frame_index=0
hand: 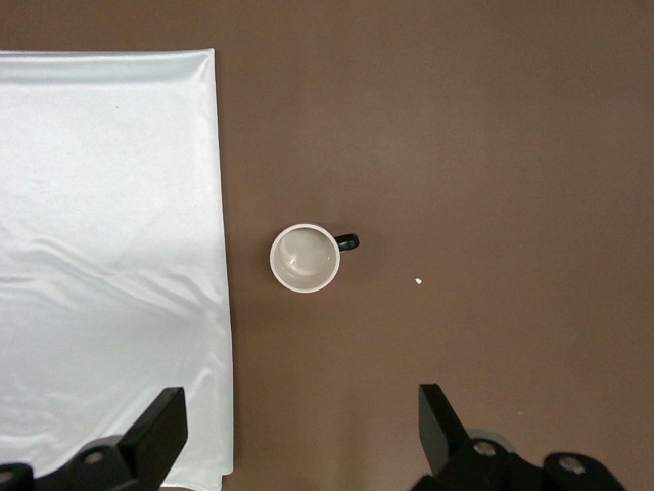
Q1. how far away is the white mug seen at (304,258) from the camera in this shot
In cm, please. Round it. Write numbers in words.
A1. Sixty-one centimetres.

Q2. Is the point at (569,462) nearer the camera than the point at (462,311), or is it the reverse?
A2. The point at (569,462).

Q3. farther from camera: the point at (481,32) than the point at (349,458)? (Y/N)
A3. N.

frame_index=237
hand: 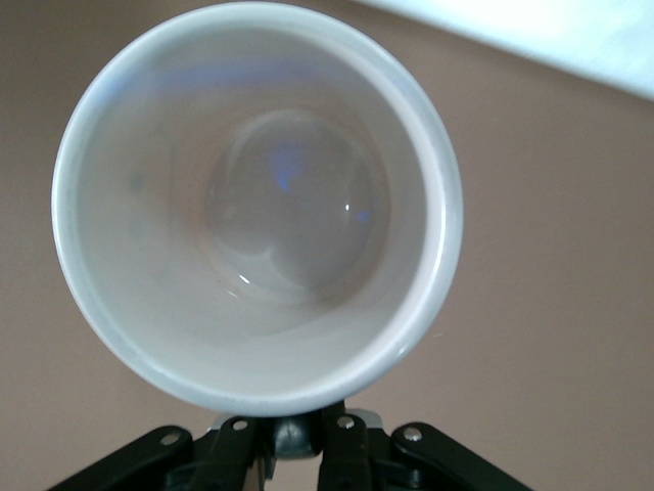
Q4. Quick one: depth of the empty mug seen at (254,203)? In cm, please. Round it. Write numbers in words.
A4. Seventeen centimetres.

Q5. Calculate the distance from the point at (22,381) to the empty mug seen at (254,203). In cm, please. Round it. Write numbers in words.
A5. Sixteen centimetres.

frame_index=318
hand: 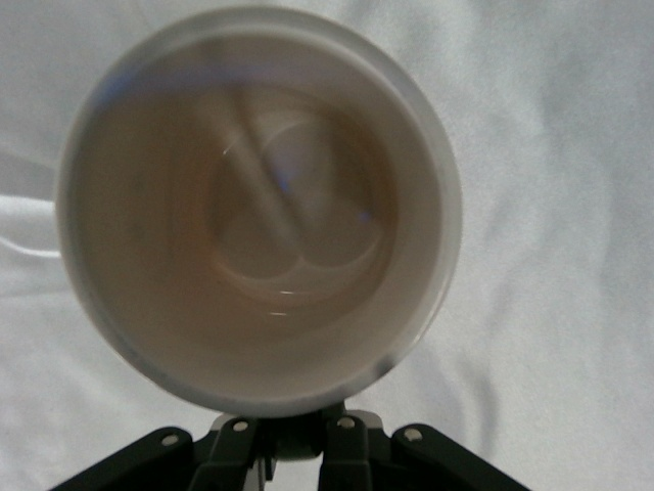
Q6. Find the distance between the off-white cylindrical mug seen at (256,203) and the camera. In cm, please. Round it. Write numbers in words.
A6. Seventeen centimetres.

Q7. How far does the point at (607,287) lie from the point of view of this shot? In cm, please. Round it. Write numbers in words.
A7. Nineteen centimetres.

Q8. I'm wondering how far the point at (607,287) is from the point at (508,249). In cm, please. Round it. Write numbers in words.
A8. Five centimetres.

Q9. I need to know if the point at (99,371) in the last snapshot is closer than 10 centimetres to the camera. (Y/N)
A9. N.

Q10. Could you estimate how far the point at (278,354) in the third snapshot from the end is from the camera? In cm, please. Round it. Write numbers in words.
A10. Sixty-four centimetres.

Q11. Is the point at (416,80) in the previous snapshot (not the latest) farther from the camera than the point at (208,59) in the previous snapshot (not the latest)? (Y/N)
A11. Y.

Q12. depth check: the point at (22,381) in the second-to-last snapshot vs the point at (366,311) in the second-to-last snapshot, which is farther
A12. The point at (22,381) in the second-to-last snapshot.

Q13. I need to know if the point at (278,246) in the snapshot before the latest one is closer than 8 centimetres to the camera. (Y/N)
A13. N.

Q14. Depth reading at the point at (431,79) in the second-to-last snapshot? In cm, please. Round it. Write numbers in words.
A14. Twenty centimetres.

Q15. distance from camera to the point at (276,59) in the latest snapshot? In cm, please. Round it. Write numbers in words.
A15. Twelve centimetres.

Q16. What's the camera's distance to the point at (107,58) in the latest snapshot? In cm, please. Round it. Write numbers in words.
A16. Eighteen centimetres.

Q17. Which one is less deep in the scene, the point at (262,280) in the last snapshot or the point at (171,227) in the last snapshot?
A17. The point at (171,227) in the last snapshot.

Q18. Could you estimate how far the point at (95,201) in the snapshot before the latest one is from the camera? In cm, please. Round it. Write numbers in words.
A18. Ten centimetres.

